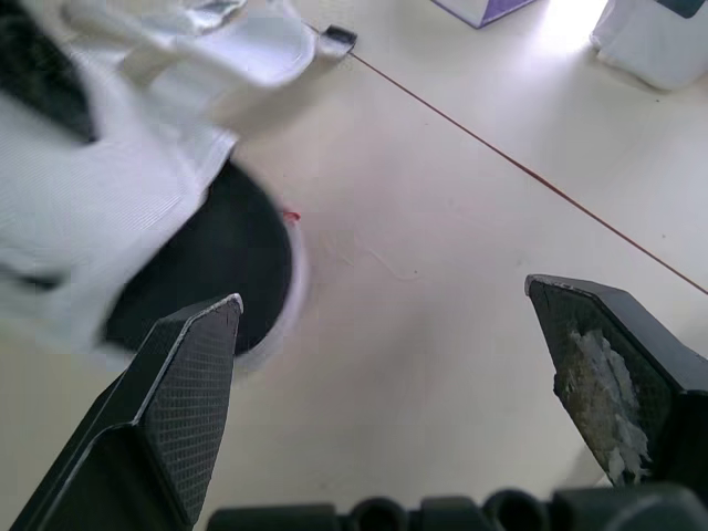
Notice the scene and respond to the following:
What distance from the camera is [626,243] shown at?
0.248 m

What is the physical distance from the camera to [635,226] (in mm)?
255

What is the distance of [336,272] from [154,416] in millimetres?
155

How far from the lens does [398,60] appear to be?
0.304 m

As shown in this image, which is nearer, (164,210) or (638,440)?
(638,440)

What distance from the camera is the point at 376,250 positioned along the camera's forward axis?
0.224m

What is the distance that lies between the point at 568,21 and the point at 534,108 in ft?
0.420

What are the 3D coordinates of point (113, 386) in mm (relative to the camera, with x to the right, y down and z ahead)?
(-38, 18, 66)

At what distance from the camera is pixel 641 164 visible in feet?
0.926

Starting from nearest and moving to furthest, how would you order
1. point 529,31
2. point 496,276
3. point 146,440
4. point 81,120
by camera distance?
point 146,440 → point 81,120 → point 496,276 → point 529,31

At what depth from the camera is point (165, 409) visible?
64 mm

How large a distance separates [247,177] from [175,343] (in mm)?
133

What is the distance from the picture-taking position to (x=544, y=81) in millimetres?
315

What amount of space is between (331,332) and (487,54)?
9.93 inches

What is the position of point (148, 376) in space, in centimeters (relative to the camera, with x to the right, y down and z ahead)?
(-3.2, 1.6, 6.5)

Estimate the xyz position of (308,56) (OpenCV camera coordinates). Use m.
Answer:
(-0.030, -0.125, 0.252)

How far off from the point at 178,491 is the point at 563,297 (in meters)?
0.077

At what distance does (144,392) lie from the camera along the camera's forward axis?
0.062m

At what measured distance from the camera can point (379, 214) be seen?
23.5 cm

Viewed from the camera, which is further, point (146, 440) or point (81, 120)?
point (81, 120)

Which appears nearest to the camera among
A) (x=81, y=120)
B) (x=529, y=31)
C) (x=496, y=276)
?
(x=81, y=120)

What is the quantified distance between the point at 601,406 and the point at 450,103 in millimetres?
255
